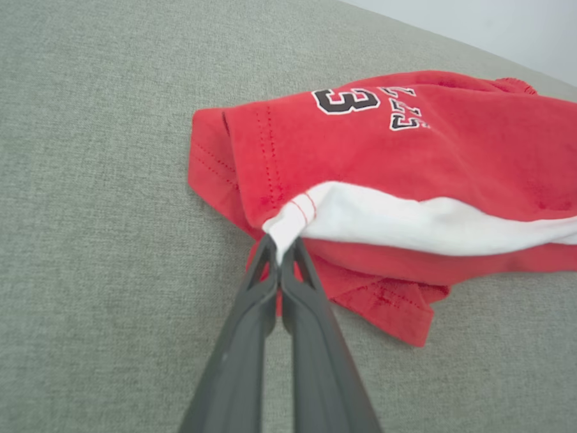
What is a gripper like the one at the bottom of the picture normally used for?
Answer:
It is used for grasping and moving objects.
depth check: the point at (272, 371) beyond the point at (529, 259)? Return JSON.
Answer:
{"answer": false}
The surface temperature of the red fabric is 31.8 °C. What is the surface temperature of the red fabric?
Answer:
The surface temperature of the red fabric is 31.8 °C.
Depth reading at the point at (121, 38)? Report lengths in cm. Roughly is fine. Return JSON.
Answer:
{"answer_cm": 18}
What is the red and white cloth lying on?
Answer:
A grey-green surface
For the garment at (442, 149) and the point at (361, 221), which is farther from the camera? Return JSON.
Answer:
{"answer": "garment at (442, 149)"}
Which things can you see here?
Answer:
A red and white garment, gripper fingers, a grey-green surface
